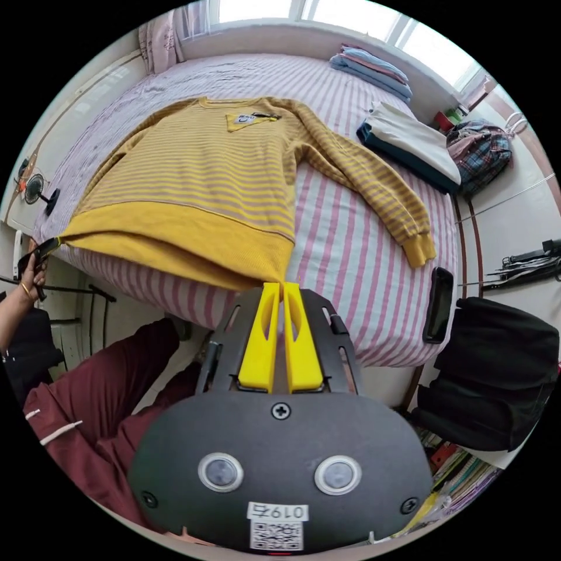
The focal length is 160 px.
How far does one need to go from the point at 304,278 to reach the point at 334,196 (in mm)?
181

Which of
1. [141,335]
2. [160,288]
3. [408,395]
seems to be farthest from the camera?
[408,395]

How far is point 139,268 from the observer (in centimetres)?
24.9

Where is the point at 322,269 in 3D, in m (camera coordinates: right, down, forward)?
(0.069, -0.025, 0.273)

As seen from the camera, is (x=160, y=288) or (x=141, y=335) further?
(x=141, y=335)

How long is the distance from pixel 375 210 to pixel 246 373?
0.354m

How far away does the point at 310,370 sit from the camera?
6.3 centimetres

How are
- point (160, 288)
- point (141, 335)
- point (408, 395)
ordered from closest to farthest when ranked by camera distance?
point (160, 288) < point (141, 335) < point (408, 395)

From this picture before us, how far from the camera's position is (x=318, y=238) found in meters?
0.283

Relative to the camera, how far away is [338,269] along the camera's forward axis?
274 mm

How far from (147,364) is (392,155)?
3.151ft

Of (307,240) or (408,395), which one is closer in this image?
(307,240)

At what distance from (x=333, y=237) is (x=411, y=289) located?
208mm

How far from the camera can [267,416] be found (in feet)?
0.138

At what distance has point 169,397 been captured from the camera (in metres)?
0.357

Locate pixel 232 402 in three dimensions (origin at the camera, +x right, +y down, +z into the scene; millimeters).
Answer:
(-16, 40, 46)

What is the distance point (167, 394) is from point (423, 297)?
29.77 inches

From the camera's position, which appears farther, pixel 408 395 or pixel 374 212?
pixel 408 395

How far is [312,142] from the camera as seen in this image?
0.984 feet

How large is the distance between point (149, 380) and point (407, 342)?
0.752 metres

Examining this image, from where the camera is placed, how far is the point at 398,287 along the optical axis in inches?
11.10

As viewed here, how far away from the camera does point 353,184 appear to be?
0.287 metres

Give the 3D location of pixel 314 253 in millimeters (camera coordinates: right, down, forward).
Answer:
(56, -53, 277)
